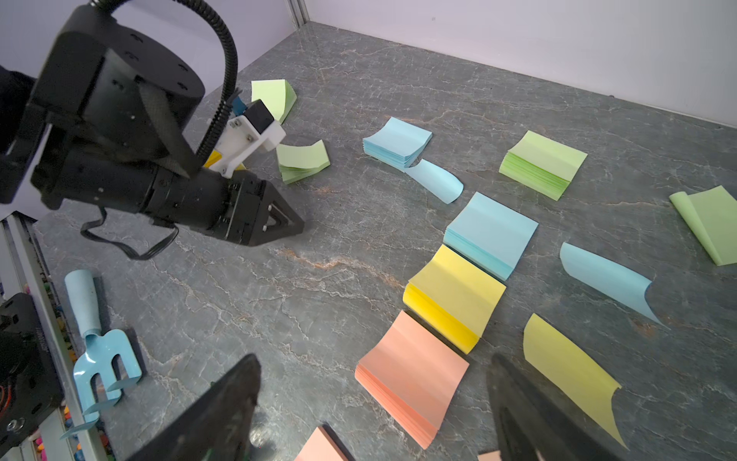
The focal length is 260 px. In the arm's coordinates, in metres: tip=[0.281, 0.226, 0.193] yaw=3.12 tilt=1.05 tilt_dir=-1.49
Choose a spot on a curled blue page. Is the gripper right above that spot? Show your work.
Curled blue page: at (600, 272)
Where the gripper would land: (398, 390)
Error right in the image: about 0.207 m
Error up in the image: about 0.099 m
Image right, in the arm's axes = (cos(yaw), sin(yaw)) = (cos(3.12), sin(3.12)) = (-1.000, 0.022)
Image up, in the arm's axes = (-sin(yaw), cos(yaw)) = (-0.022, -1.000)
Move = error right * image right + error up * image up = 0.207 * (-1.000, 0.022) + 0.099 * (-0.022, -1.000) = (-0.209, -0.094) m
Goal = tip + move = (0.281, 0.226) + (-0.209, -0.094) = (0.072, 0.132) m
Length of the move = sqrt((-0.209)^2 + (-0.094)^2) = 0.229 m
Lined up (within 0.02 m)? 0.229 >= 0.02, so no
